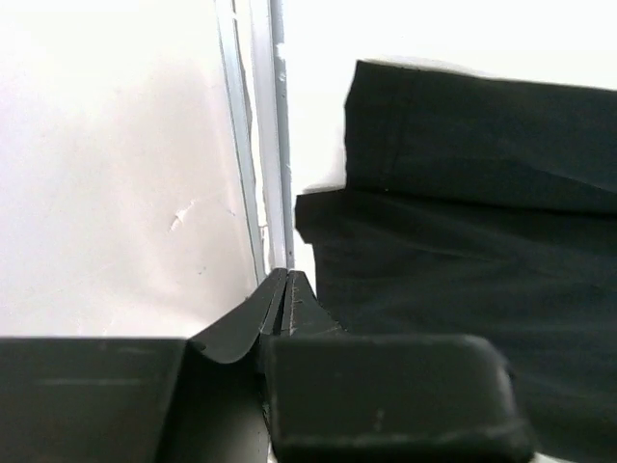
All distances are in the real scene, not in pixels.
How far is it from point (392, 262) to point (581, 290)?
0.088 m

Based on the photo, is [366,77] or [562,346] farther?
[562,346]

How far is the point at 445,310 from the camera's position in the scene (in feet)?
0.708

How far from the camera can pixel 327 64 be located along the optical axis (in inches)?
6.02

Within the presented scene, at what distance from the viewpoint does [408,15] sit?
0.129 meters

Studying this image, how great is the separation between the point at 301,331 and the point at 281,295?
0.028m

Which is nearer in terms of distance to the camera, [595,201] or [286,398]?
[286,398]

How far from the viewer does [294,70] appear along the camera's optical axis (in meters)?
0.161

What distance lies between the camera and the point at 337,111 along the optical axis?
166 mm

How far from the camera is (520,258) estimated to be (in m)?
0.172

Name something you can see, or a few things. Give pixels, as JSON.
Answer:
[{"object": "white wall", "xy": [117, 174]}, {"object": "metal rail", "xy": [275, 145]}]

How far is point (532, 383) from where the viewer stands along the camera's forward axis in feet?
0.762

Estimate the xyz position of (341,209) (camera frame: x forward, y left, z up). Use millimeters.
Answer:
(200, -21, 13)

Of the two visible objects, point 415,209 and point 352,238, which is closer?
point 415,209

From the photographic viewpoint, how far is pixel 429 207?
17.7cm

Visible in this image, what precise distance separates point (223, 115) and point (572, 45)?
0.619 feet

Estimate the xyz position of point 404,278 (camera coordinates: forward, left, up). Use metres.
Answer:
(0.218, -0.060, -0.025)

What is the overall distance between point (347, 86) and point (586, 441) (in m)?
0.272
